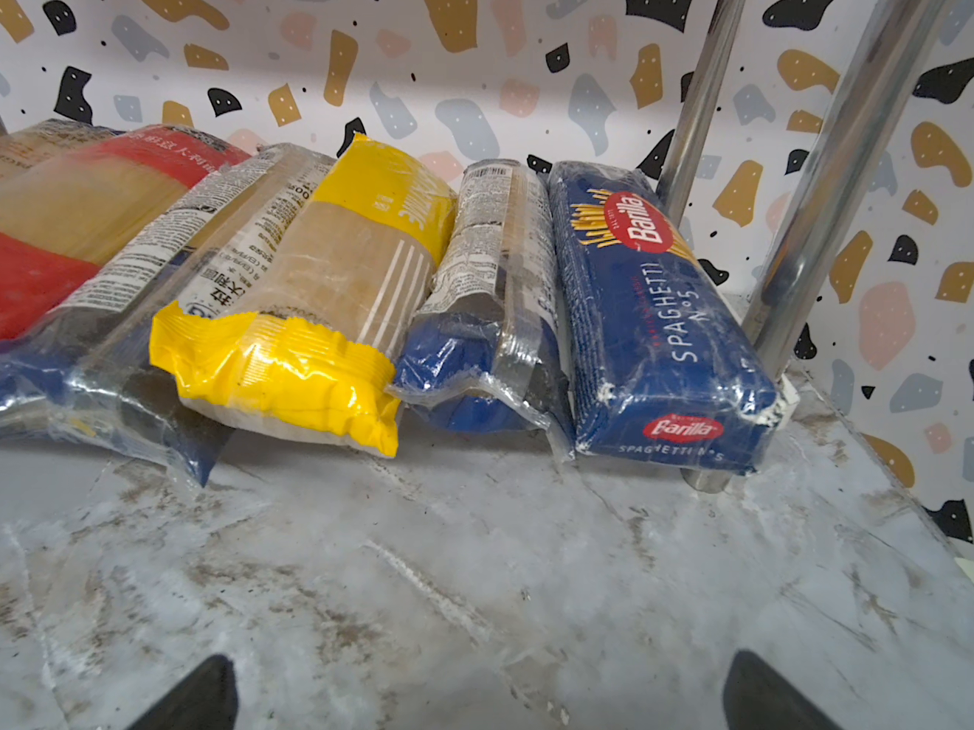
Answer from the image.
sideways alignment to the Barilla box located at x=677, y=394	Right: 6.8 centimeters.
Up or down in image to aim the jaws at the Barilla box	Up.
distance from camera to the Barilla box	16.8 centimeters.
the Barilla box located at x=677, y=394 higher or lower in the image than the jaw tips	Higher.
